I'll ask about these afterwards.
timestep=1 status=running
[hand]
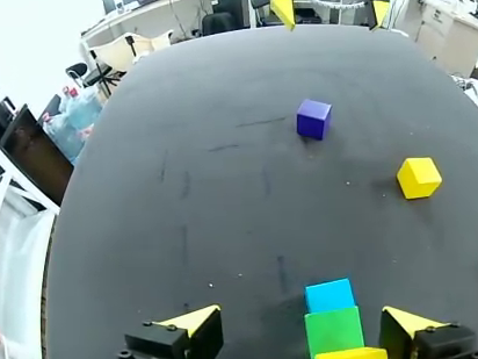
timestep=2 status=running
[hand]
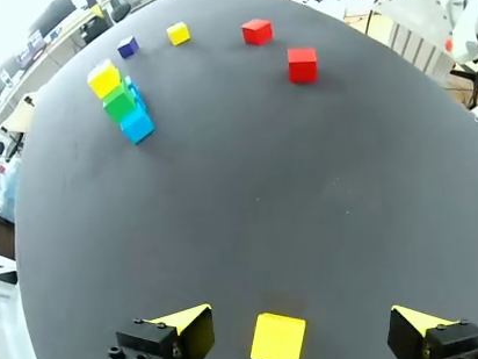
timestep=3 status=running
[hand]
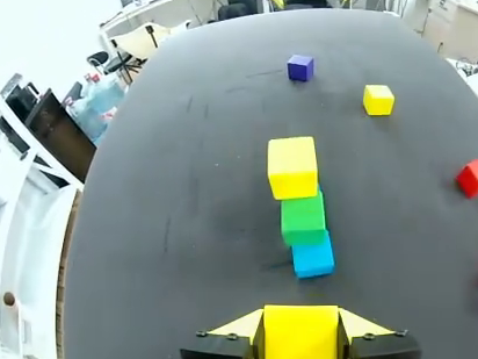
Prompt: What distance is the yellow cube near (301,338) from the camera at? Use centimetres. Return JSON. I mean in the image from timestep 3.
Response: {"answer_cm": 8.2}

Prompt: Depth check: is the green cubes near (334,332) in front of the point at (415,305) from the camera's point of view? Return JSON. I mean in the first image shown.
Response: {"answer": true}

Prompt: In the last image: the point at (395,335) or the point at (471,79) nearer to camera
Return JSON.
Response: {"answer": "point at (395,335)"}

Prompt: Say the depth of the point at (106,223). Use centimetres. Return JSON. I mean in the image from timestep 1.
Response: {"answer_cm": 25.5}

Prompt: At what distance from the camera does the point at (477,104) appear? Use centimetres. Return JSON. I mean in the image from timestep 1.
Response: {"answer_cm": 112.4}

